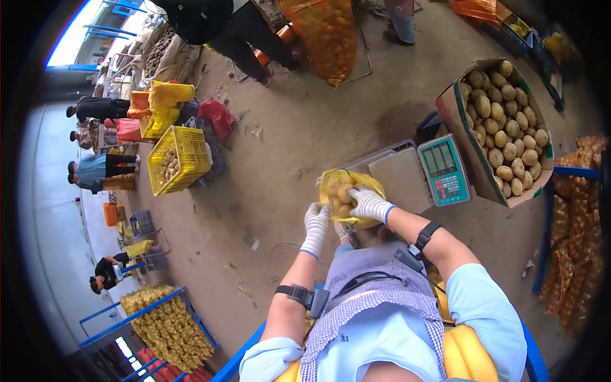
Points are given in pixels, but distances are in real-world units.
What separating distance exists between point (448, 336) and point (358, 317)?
0.140 metres

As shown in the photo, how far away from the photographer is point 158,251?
2.101m

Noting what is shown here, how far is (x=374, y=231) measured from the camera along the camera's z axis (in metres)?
1.154

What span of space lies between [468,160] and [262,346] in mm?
736

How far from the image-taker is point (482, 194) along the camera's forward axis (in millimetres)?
525

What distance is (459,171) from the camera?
479 millimetres

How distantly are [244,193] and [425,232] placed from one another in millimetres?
1330

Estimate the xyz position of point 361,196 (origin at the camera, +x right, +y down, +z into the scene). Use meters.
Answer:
(0.117, 0.002, 0.500)

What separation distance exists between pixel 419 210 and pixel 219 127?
1556 mm

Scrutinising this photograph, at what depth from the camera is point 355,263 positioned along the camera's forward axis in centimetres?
63.7

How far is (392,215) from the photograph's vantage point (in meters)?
0.408

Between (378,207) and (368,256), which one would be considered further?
(368,256)

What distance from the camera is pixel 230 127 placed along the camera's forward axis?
1.404 meters

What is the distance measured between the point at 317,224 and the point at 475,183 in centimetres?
58.8

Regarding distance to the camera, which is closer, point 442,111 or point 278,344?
point 278,344

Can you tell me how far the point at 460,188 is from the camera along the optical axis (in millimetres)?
487

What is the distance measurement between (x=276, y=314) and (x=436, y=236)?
34.5 centimetres

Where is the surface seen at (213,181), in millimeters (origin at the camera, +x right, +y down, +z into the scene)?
(-863, -117, 1475)

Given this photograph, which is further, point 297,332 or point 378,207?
point 378,207

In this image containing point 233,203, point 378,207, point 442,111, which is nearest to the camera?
point 378,207

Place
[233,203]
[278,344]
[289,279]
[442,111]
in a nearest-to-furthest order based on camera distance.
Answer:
1. [278,344]
2. [289,279]
3. [442,111]
4. [233,203]

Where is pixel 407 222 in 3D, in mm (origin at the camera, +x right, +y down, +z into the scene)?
(195, 58, 385)

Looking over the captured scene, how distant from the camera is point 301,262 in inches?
16.74
